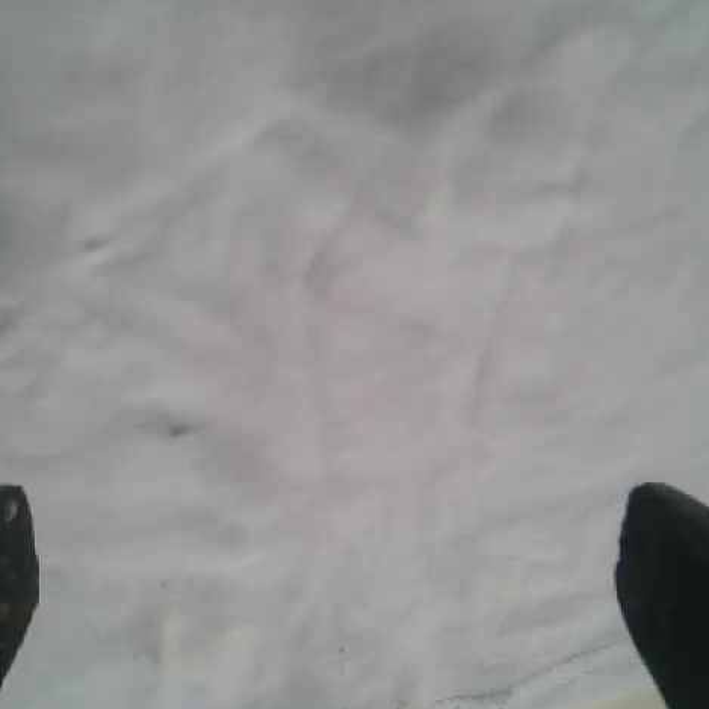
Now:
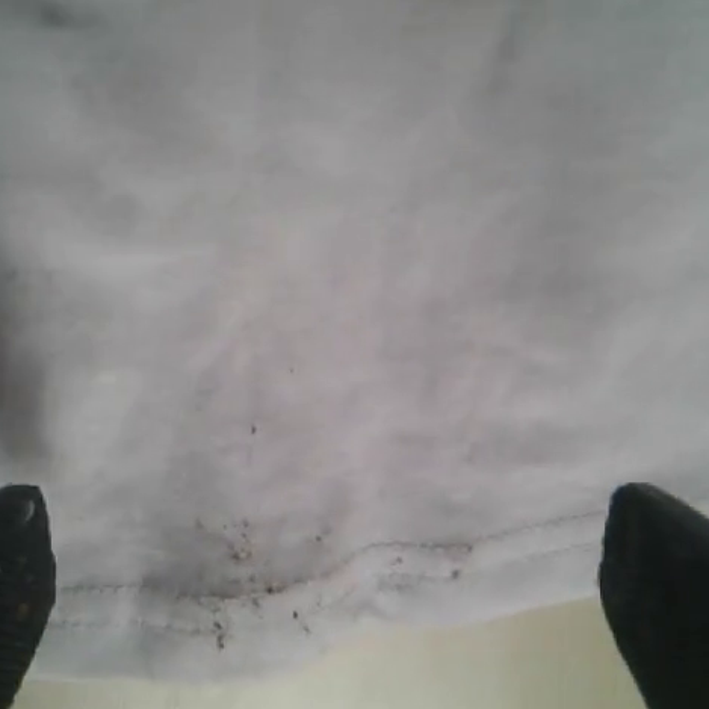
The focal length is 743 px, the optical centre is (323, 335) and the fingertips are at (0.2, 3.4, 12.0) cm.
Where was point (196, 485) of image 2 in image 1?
[307, 693]
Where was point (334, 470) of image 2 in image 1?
[402, 660]
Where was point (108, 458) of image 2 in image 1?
[243, 684]
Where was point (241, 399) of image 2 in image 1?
[329, 631]
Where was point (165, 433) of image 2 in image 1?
[280, 662]
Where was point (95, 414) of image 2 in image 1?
[230, 659]
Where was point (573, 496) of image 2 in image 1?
[580, 640]
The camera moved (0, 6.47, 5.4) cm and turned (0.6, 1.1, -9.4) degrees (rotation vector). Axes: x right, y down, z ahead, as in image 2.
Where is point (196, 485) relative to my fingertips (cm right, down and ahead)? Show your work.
Same point in image 1: (307, 693)
Lens distortion: small
With the camera's turn undone = (307, 693) rotated by (-0.6, -1.1, 9.4) degrees = (233, 694)
Parallax in y = 694 − 485 = 209 px
Pixels from centre = 694 − 335 = 359 px
Depth = (focal length × move down − pixels from centre × move ahead) ÷ parallax = (743 × 6.47 − 359 × 5.4) ÷ 209 = (4807.21 − 1938.6) ÷ 209 = 2868.61 ÷ 209 = 13.7 cm
Right of the camera = (x − centre x) × depth ÷ focal length = (196 − 323) × 13.7 ÷ 743 = -2.3 cm
Down from the camera = (y − centre y) × depth ÷ focal length = (485 − 335) × 13.7 ÷ 743 = 2.8 cm
Offset = (right, down, depth) − fingertips = (-2.3, 2.8, 13.7) − (0.2, 3.4, 12.0) = (-2.5, -0.6, 1.7) cm
Between the fingers? no
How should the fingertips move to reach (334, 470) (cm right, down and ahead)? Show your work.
Same point in image 1: (402, 660)
Lens distortion: small
With the camera's turn undone = (402, 660) rotated by (-0.6, -1.1, 9.4) degrees = (333, 676)
Parallax in y = 676 − 470 = 206 px
Pixels from centre = 676 − 335 = 341 px
Depth = (focal length × move down − pixels from centre × move ahead) ÷ parallax = (743 × 6.47 − 341 × 5.4) ÷ 206 = (4807.21 − 1841.4) ÷ 206 = 2965.81 ÷ 206 = 14.4 cm
Right of the camera = (x − centre x) × depth ÷ focal length = (334 − 323) × 14.4 ÷ 743 = 0.2 cm
Down from the camera = (y − centre y) × depth ÷ focal length = (470 − 335) × 14.4 ÷ 743 = 2.6 cm
Offset = (right, down, depth) − fingertips = (0.2, 2.6, 14.4) − (0.2, 3.4, 12.0) = (0.0, -0.8, 2.4) cm
Between the fingers? no
